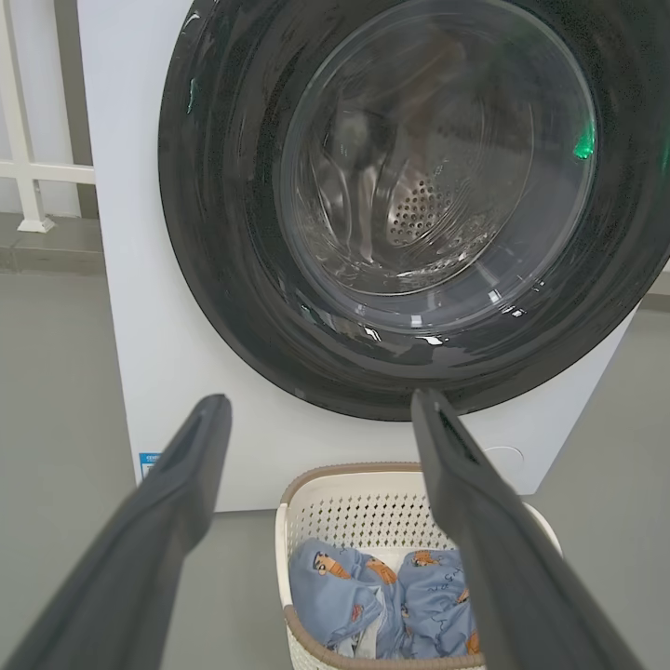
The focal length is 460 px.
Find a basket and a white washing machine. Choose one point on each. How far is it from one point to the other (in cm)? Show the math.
Basket: at (355, 505), depth ~ 56.3 cm
White washing machine: at (399, 170), depth ~ 44.3 cm
Offset in the image plane ~ 37.3 cm
Depth offset = 56.3 - 44.3 = 12.0 cm
Total distance = sqrt(offset in the image plane**2 + depth offset**2) = sqrt(37.3**2 + 12.0**2) = 39.2 cm
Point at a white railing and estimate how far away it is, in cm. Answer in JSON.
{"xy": [20, 168], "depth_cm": 104.8}
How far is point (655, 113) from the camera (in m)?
0.370
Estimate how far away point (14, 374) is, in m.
0.788
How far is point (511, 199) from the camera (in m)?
0.464
